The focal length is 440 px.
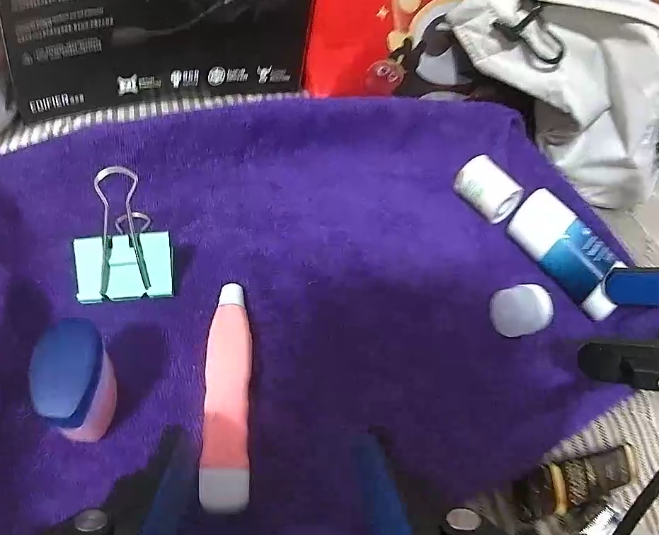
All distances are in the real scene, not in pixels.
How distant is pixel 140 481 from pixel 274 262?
0.420 ft

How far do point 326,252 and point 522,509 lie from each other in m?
0.14

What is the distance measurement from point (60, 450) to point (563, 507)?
19.6 cm

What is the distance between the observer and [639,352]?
0.423 ft

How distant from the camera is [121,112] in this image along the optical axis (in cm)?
27.0

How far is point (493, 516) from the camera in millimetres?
142

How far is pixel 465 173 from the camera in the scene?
0.806 feet

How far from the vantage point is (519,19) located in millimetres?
236

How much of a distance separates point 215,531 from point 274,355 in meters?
0.07

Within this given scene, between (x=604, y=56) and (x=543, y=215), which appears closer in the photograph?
(x=543, y=215)

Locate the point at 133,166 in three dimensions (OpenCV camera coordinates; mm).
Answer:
(-98, -54, 202)

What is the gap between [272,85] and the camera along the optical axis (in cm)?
30.8

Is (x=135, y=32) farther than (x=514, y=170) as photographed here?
No

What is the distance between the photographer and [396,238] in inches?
8.80

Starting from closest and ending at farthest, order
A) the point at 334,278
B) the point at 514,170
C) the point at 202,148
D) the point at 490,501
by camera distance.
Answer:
the point at 490,501, the point at 334,278, the point at 202,148, the point at 514,170

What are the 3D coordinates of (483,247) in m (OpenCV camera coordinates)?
(0.087, -0.013, 0.234)

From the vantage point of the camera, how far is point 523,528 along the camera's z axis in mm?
139

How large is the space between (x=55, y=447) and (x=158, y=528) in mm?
77

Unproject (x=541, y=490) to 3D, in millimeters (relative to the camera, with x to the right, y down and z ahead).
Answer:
(89, 85, 144)

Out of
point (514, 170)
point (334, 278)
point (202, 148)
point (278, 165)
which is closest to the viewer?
point (334, 278)

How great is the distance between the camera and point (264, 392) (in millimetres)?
155

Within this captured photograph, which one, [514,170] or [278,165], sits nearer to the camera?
[278,165]

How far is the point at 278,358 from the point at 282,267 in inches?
1.83
